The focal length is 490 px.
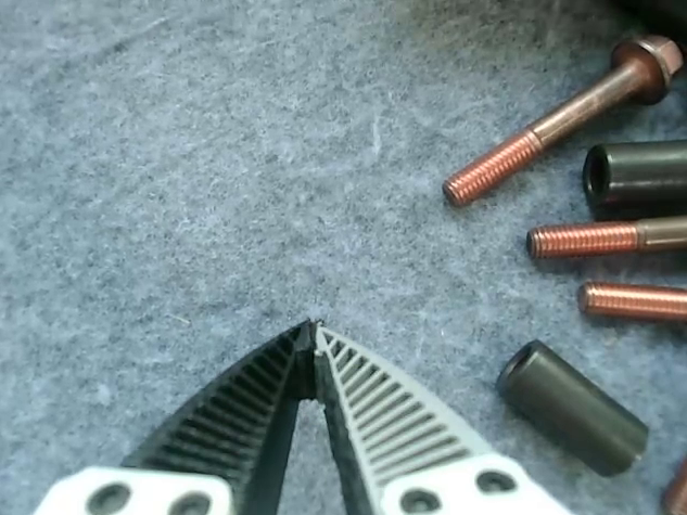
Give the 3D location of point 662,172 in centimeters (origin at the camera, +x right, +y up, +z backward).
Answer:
(8.5, 2.3, -13.1)

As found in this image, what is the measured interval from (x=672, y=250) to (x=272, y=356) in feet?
0.367

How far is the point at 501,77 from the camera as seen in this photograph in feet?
0.508

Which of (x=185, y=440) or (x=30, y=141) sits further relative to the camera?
(x=30, y=141)

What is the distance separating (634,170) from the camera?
0.433ft

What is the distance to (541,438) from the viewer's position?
13.5 cm

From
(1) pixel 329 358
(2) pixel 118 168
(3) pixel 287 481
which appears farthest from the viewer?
(2) pixel 118 168

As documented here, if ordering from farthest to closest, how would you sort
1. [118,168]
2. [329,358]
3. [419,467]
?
[118,168] → [329,358] → [419,467]

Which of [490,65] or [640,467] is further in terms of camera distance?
[490,65]

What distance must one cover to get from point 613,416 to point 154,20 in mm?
185

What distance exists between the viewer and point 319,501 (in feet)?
0.448

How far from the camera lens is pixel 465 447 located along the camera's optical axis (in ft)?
0.278

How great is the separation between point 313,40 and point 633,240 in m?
0.115

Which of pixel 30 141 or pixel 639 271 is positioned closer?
pixel 639 271

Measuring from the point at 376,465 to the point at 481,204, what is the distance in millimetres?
91

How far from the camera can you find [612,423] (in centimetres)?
12.2

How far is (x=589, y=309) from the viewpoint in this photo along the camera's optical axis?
136 mm

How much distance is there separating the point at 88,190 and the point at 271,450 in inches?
4.43

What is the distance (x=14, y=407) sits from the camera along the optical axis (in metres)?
0.149

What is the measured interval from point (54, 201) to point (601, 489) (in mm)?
184

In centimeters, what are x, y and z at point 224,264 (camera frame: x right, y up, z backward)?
(-3.7, -0.2, -15.1)

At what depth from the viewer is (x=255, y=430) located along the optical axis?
0.091 meters

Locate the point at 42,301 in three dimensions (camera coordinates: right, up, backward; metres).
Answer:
(-0.094, -0.014, -0.154)
